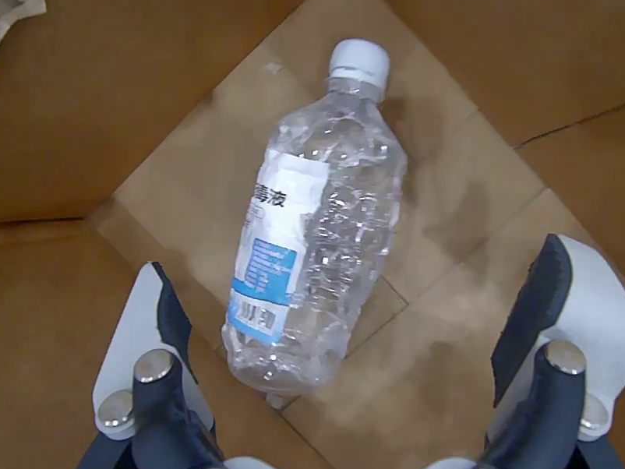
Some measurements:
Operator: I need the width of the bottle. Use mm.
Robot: 76 mm.
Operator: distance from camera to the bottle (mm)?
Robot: 188 mm.
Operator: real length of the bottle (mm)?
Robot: 185 mm.
